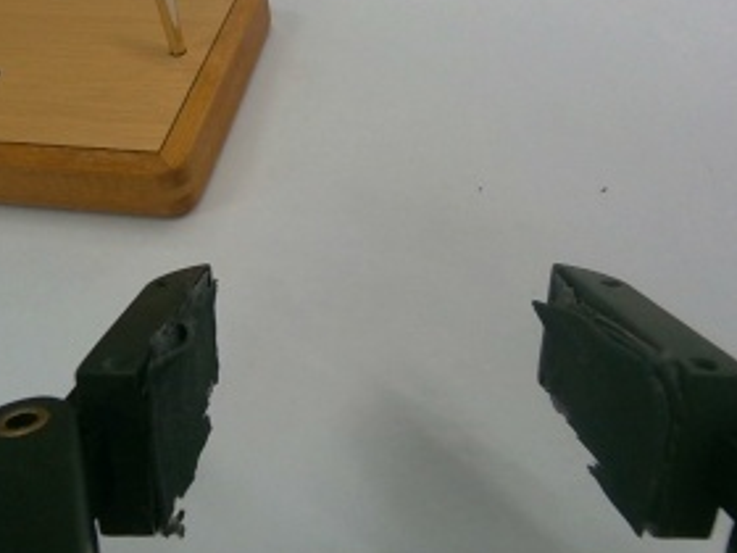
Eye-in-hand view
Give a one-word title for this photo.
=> Gripper
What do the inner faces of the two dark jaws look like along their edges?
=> Ragged and torn
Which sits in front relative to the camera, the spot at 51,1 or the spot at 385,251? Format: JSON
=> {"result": "spot at 385,251"}
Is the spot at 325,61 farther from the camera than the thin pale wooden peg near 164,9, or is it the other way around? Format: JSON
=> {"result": "spot at 325,61"}
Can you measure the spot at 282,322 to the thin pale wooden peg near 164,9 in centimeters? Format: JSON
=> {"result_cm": 12.4}
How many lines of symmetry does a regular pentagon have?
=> A regular pentagon has five lines of symmetry.
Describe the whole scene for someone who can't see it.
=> Two dark jaws with worn inner faces reach in from the left and right over a plain, pale surface, with an empty gap between them. In the upper left is the corner of a wooden board with a rounded, darker border and a thin rod standing on it. A couple of tiny dark specks lie on the surface toward the right.
